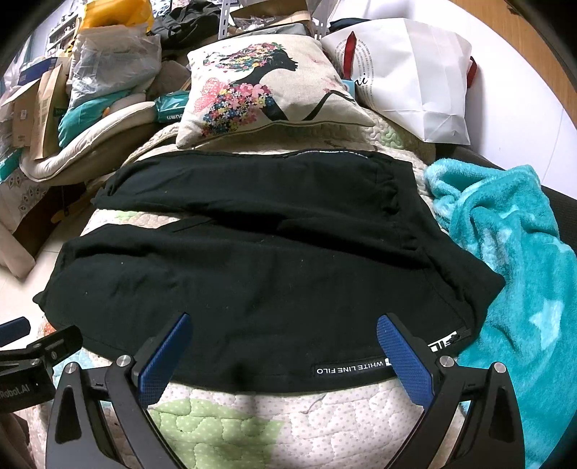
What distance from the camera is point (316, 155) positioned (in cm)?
31.1

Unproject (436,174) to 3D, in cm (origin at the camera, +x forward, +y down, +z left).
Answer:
(28.1, -11.9, -24.0)

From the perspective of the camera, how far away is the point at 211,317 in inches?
6.61

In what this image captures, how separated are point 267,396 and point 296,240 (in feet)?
0.515

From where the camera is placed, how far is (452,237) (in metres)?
0.229

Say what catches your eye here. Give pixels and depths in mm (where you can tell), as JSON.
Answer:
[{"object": "white paper bag", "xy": [415, 76]}, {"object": "flower-print cushion", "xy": [267, 90], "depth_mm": 328}, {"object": "pants", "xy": [271, 260], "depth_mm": 212}, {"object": "turquoise fleece blanket", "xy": [512, 260]}]

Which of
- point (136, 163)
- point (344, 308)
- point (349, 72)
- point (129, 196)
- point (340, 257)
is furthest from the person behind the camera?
point (349, 72)

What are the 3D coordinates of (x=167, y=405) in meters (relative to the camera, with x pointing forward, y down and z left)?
(0.115, 0.115, 0.087)

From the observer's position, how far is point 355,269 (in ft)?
0.711

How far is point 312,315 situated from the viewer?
7.05 inches

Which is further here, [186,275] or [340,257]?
[340,257]

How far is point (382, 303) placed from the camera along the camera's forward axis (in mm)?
192

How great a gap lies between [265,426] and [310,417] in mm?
32

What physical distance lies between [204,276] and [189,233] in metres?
0.061

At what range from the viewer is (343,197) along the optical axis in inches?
10.74

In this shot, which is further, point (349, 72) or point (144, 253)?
point (349, 72)

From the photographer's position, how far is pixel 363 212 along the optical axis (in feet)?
0.874

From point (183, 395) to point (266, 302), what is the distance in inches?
4.10
